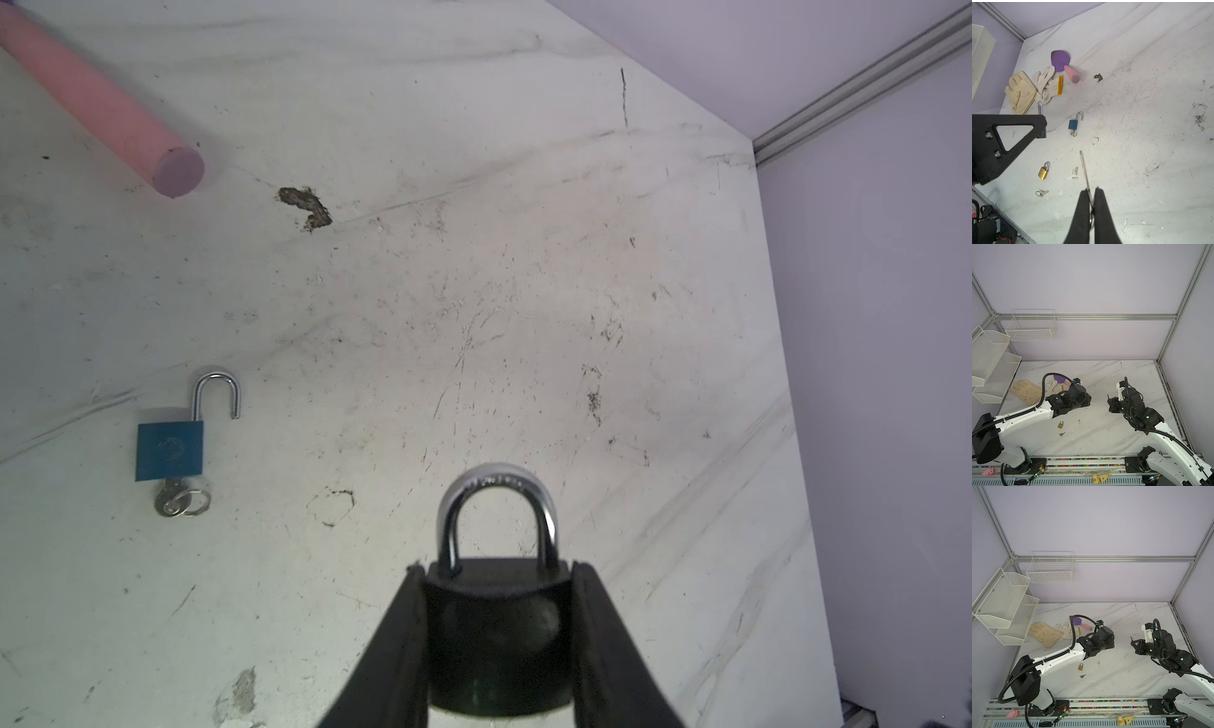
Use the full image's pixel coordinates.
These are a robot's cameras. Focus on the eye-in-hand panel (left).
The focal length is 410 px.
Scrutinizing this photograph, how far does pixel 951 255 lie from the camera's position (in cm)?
44.0

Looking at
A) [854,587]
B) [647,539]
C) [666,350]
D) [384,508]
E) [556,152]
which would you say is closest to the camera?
[384,508]

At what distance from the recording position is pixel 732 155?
1.808ft

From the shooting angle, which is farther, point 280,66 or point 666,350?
point 666,350

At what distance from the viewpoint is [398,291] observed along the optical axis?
0.909ft

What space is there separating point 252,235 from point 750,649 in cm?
53.4

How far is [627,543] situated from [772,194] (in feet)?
1.854

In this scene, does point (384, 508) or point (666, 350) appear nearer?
point (384, 508)

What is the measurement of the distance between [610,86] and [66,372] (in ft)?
1.626

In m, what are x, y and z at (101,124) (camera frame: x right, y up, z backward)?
(-0.174, 0.102, -0.192)

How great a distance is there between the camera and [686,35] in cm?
45.9

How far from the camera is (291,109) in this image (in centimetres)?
26.3

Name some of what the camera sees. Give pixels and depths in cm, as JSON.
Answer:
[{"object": "black padlock", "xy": [497, 636], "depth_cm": 8.2}]

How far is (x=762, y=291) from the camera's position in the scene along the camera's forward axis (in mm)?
529

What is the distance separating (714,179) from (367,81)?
1.450ft

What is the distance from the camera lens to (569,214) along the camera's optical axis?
37.1 cm

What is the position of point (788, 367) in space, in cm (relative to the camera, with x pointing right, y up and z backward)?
(43.7, -0.5, -57.3)

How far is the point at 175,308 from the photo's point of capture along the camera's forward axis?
0.217m
